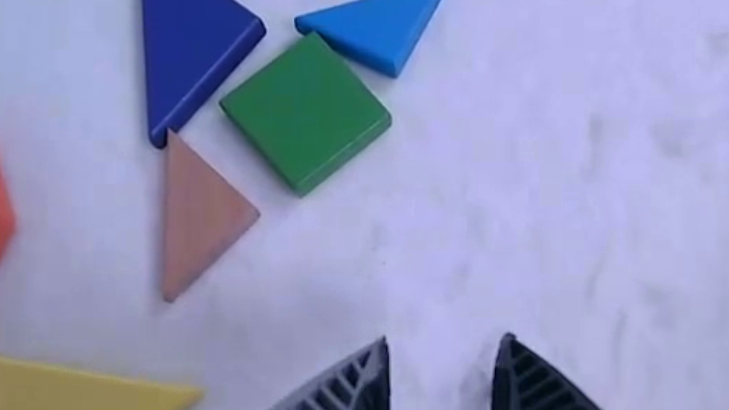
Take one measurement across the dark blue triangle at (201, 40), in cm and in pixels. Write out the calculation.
Physical size ≈ 3.5 cm
Edges: (142, 43), (262, 38)
Size in pixels = sqrt((262 - 142)^2 + (43 - 38)^2) = 120 px
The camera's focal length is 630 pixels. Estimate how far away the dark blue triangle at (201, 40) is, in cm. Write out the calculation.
Distance = focal length * physical size / size in pixels = 630 * 3.5 / 120 = 18.4 cm
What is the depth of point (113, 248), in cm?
18.1
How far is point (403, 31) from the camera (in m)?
0.191
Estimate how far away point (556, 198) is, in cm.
18.6
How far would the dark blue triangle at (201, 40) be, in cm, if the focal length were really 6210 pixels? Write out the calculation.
Distance = focal length * physical size / size in pixels = 6210 * 3.5 / 120 = 181.1 cm
